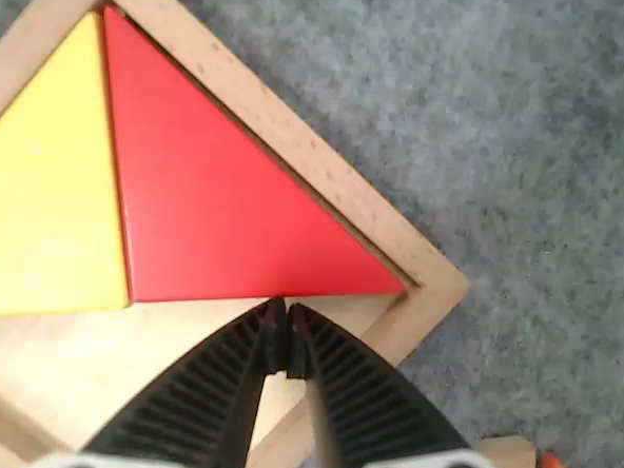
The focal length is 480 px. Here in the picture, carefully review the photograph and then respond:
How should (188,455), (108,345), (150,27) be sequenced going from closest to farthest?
(188,455) → (150,27) → (108,345)

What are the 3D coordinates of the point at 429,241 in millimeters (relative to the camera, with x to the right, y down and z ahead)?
(32, 2, 131)

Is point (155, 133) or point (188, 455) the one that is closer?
point (188, 455)

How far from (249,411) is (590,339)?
10.0 centimetres

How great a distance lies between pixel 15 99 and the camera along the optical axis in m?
0.11

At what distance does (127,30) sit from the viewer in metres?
0.11

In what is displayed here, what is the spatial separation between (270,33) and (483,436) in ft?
0.42

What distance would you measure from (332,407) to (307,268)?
0.125ft

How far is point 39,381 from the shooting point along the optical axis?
132 mm

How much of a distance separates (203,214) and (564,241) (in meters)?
0.10

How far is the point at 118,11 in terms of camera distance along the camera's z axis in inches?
4.31

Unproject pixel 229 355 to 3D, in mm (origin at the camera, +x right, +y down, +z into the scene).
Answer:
(-18, 26, 102)

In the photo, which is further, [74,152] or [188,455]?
[74,152]

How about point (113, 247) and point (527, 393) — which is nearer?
point (113, 247)

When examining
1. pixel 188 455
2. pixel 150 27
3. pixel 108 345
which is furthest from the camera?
pixel 108 345

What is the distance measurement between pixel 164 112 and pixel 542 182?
99mm

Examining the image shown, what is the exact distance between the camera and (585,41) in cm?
12.5

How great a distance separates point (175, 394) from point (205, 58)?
75mm

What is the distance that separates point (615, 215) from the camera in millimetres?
133

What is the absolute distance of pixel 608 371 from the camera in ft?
0.46

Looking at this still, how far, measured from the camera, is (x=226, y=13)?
119 mm

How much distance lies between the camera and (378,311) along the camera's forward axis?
130 millimetres

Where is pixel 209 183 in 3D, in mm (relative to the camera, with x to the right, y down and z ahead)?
(-25, -12, 116)
